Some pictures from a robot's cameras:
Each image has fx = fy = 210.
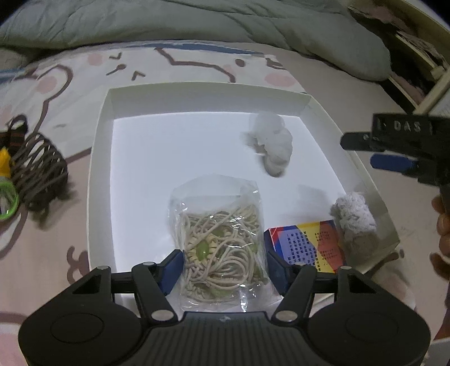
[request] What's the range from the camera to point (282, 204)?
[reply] 9.3 inches.
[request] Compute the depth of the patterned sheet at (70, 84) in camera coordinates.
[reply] 9.5 inches.
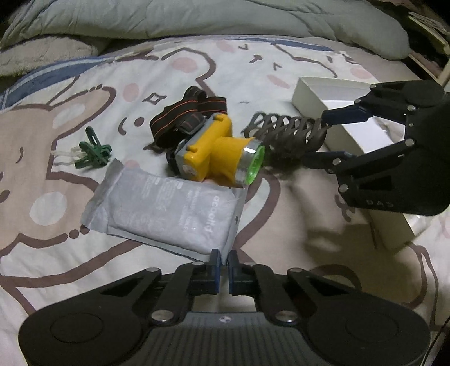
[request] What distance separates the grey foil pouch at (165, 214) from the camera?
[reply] 7.2 inches.
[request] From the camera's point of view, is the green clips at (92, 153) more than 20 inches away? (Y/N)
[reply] N.
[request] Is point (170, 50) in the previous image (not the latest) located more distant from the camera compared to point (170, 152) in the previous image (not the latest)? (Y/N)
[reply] Y.
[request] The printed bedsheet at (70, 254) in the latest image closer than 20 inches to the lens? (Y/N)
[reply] Y.
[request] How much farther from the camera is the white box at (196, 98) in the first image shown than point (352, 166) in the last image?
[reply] 5.4 inches.
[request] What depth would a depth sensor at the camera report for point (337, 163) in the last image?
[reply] 5.8 inches.
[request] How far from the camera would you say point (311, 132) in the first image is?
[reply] 12.8 inches.
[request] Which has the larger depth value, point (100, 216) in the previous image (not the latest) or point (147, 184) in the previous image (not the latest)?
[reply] Point (147, 184) in the previous image (not the latest).
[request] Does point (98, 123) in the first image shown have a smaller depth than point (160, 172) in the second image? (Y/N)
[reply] Y.
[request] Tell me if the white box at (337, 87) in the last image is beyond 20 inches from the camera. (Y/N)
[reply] N.
